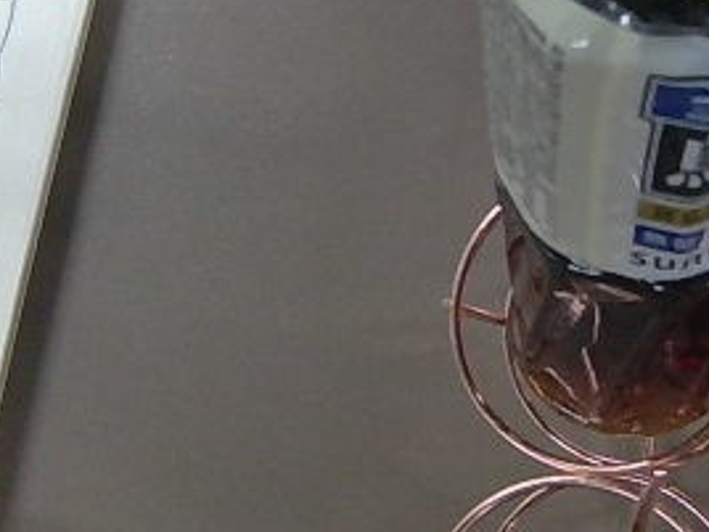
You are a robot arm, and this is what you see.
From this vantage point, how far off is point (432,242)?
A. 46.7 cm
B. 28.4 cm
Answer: A
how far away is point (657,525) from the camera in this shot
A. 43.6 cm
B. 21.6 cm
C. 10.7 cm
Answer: A
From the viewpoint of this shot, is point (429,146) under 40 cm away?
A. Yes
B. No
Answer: B
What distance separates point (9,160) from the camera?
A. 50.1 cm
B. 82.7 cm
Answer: A
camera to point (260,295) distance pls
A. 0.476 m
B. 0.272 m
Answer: A
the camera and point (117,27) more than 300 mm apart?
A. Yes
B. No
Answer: A
